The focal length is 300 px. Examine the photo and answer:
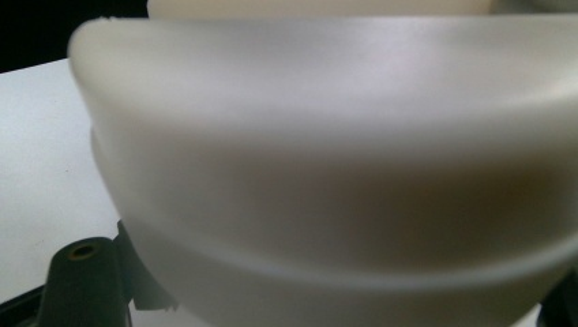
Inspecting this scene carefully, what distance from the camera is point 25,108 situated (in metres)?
0.246

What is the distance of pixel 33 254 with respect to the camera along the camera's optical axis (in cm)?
14.0

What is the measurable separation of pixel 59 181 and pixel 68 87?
0.146m

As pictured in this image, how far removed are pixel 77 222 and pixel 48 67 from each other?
0.830ft

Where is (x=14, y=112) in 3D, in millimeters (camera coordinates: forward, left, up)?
(241, 224, 43)

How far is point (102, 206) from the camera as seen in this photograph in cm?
16.3

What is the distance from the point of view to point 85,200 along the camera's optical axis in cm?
16.6

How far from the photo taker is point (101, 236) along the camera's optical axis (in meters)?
0.145

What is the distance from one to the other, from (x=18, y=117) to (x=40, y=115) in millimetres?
15

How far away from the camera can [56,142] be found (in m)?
0.210

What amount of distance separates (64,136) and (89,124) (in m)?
0.019

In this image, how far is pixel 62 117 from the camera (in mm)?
234

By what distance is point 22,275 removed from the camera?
0.131 meters

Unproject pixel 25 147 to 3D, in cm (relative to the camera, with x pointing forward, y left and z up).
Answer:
(20.4, 18.2, 1.1)

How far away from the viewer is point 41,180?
0.588 feet

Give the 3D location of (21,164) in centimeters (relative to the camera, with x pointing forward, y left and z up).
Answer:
(19.1, 17.4, 0.0)
